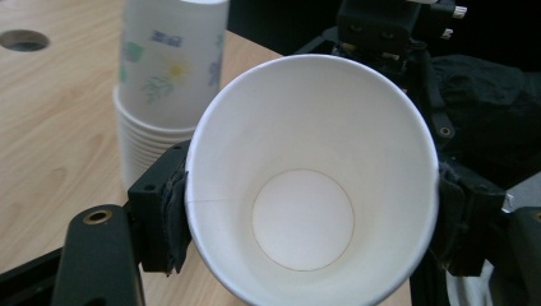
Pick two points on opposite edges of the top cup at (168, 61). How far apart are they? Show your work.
True size ≈ 5.6 cm
Edges: (121, 58), (219, 66)
Size in pixels = sqrt((219 - 121)^2 + (66 - 58)^2) = 98 px
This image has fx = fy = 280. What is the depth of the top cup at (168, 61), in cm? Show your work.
Depth = focal length * true size / size in pixels = 280 * 5.6 / 98 = 16.0 cm
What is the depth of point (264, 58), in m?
0.496
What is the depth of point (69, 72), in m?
0.328
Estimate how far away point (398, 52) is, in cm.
17.8
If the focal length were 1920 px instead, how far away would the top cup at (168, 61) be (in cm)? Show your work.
Depth = focal length * true size / size in pixels = 1920 * 5.6 / 98 = 109.7 cm
